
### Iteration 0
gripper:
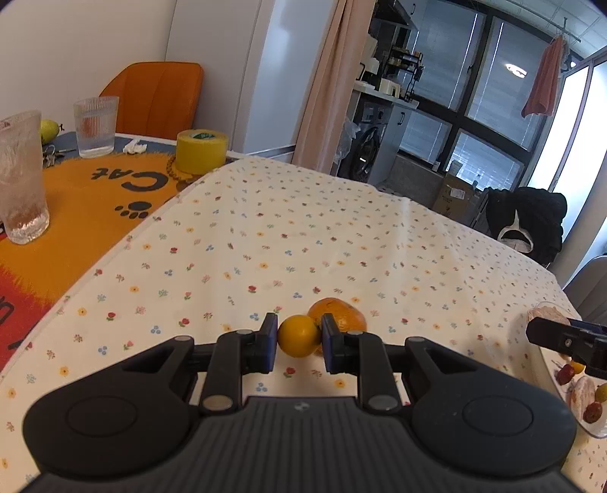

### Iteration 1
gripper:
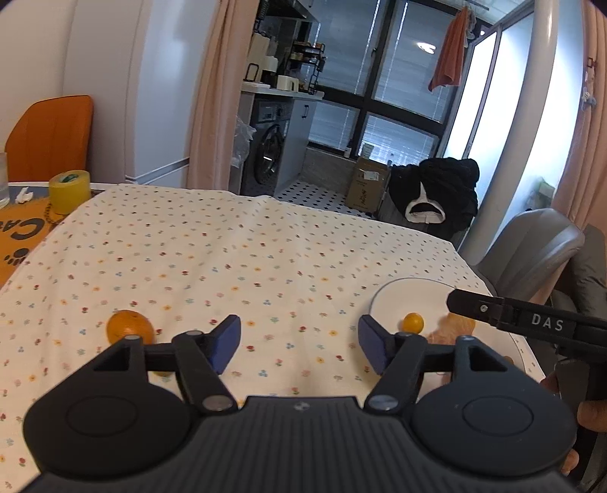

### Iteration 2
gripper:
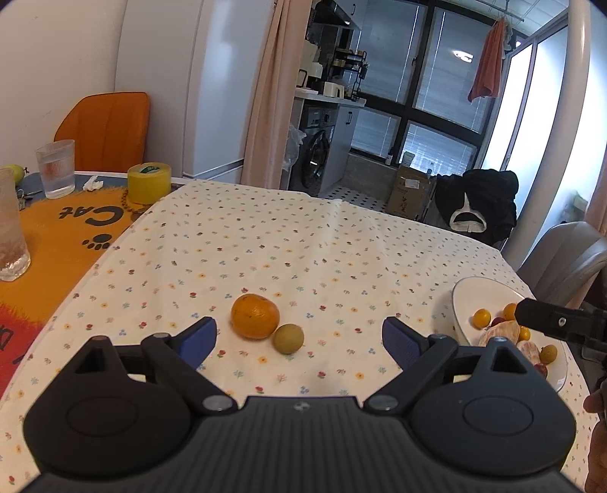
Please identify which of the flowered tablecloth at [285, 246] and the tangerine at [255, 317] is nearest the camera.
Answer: the tangerine
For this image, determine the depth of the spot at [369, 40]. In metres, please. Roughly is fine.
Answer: 2.2 meters
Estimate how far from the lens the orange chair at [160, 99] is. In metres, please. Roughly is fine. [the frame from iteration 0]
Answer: 0.8 meters
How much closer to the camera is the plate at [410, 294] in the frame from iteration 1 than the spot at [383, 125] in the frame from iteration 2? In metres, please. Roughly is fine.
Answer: 2.3 meters
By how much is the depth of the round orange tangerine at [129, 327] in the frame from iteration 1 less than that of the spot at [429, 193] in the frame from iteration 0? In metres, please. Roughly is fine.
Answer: 2.3 meters
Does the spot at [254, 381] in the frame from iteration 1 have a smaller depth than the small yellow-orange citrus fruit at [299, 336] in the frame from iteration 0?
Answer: no
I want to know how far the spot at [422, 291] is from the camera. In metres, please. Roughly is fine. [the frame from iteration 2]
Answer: 0.4 meters
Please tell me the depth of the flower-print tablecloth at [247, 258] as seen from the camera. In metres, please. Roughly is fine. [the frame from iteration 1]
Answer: 0.4 meters
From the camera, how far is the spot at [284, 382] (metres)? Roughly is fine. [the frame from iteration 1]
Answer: 0.2 meters
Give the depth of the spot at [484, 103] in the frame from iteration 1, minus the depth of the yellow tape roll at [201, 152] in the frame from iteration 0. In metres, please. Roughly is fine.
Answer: 1.0 meters
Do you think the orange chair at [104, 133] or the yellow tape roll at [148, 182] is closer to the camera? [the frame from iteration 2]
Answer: the yellow tape roll
